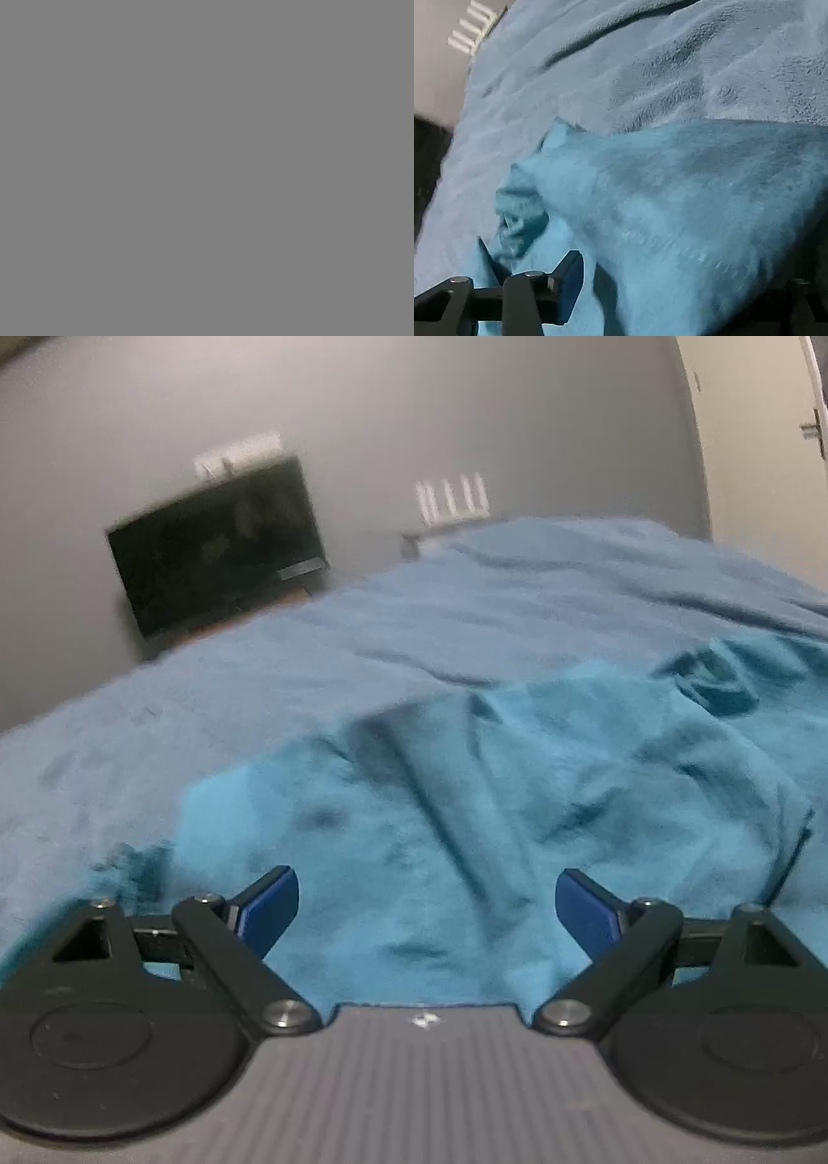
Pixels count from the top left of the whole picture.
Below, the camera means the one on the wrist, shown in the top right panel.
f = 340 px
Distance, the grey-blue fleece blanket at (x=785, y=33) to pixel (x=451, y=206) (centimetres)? 68.3 cm
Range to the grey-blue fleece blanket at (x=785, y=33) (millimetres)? 194 mm
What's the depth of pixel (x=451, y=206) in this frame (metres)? 0.668 m
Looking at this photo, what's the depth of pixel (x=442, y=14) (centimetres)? 186.4 cm
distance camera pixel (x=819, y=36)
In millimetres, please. 172 mm
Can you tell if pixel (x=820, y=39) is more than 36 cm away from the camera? no
